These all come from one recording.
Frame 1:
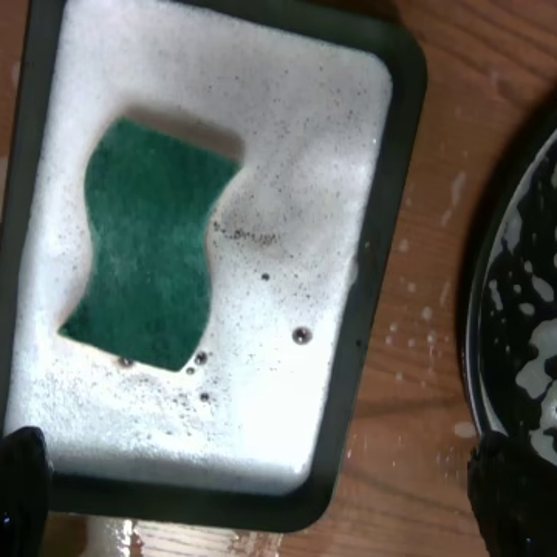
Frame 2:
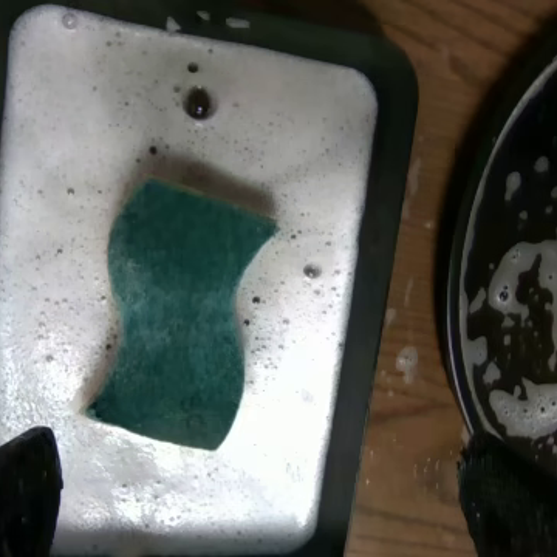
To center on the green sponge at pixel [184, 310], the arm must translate left.
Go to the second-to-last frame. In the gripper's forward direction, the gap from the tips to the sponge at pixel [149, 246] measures 172 mm.
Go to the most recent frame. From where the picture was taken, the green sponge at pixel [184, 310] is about 228 mm away.
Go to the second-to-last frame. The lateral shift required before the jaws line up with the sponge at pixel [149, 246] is 57 mm left.
